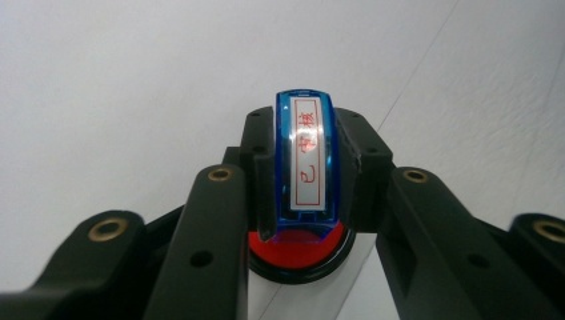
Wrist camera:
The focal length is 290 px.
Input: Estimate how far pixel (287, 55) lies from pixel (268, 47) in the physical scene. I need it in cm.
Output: 1.6 cm
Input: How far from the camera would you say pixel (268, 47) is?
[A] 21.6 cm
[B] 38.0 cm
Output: A
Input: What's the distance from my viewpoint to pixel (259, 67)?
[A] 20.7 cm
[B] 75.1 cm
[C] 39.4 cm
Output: A
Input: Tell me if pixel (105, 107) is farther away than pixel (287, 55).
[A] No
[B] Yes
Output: A
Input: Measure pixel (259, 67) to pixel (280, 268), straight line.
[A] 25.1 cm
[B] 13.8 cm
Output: B
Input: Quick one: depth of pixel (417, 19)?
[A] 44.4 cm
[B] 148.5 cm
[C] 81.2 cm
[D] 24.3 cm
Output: D
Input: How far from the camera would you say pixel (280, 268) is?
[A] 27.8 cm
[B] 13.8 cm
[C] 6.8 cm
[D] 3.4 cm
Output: B
